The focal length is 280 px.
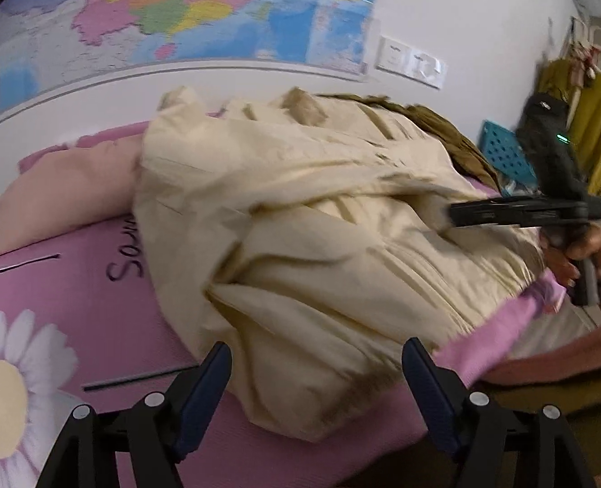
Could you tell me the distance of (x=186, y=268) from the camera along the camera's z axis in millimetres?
174

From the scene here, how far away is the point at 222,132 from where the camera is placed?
1.124 feet

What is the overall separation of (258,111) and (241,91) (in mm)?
79

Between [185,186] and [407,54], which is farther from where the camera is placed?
[407,54]

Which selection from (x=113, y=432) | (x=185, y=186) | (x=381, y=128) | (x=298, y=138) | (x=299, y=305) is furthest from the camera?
(x=381, y=128)

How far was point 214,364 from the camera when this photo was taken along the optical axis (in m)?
0.090

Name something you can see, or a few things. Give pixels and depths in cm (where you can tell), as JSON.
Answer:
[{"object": "cream jacket", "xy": [314, 242], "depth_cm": 20.1}, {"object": "wall map", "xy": [188, 11]}, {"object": "olive-brown garment", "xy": [444, 133], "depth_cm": 51.2}, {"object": "peach pillow", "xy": [58, 192]}, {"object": "turquoise perforated panel", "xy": [505, 152], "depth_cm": 72.3}, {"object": "pink bedsheet", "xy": [88, 304], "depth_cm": 19.3}]

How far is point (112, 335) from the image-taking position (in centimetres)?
17.7

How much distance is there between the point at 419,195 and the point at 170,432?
33.2cm

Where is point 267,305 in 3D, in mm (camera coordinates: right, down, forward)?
(-17, 31, 137)

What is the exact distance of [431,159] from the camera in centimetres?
46.1

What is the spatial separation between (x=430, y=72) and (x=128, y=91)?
0.707 m

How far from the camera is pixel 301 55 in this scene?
1.542 ft

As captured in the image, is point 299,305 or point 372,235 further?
point 372,235

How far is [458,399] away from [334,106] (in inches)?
19.87

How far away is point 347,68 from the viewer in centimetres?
51.9

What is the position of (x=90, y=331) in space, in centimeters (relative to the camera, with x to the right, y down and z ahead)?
(-17.7, 6.6, 17.4)

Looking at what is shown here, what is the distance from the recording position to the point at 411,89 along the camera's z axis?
60.2 cm
